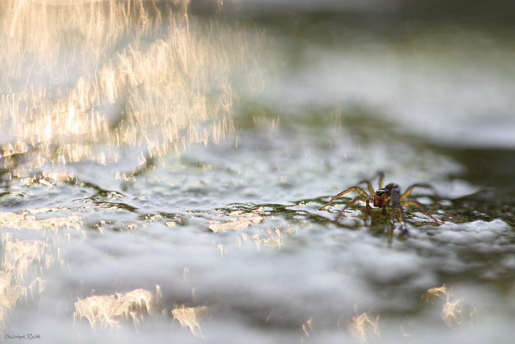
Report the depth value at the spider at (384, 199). about 11.4 cm
